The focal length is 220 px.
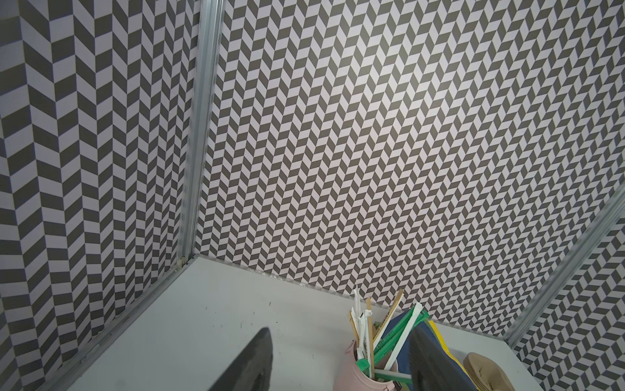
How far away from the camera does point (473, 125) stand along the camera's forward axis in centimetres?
57.3

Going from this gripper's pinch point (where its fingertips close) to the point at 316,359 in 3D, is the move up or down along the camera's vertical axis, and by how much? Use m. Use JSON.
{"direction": "down", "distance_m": 0.269}

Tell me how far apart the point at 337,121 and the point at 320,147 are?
0.076 meters

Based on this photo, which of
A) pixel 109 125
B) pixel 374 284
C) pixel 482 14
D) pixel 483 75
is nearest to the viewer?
pixel 109 125

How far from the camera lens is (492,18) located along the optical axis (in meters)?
0.479

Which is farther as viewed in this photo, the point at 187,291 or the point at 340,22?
the point at 187,291

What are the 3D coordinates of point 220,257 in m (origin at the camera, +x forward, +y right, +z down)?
(0.673, -0.342, 0.140)

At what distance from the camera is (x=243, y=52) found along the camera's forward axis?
0.496 meters

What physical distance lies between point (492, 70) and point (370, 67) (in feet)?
0.946

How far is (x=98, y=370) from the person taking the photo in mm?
356

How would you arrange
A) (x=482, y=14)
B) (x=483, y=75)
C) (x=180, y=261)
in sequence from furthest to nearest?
1. (x=180, y=261)
2. (x=483, y=75)
3. (x=482, y=14)

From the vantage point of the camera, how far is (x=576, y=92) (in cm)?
55.1

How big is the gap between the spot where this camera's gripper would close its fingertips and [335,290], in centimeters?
66.9

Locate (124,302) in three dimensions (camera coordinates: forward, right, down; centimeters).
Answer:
(47.5, -45.3, 18.8)

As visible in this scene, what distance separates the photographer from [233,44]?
1.604 feet

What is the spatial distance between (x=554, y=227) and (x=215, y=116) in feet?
3.412

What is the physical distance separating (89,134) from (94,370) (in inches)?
13.76

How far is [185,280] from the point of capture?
556 mm

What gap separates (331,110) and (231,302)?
1.696 feet

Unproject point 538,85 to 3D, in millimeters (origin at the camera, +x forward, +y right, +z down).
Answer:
(542, 510, -292)

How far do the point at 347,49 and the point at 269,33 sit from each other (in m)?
0.176

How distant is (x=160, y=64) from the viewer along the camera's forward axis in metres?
0.390

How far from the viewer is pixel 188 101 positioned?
0.492 metres

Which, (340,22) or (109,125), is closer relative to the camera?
(109,125)

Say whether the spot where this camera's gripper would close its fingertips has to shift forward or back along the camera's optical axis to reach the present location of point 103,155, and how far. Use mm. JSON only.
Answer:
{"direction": "forward", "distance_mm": 239}

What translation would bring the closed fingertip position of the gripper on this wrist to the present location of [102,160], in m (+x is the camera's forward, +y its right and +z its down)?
(0.240, -0.351, -0.121)

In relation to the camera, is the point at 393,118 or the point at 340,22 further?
the point at 393,118
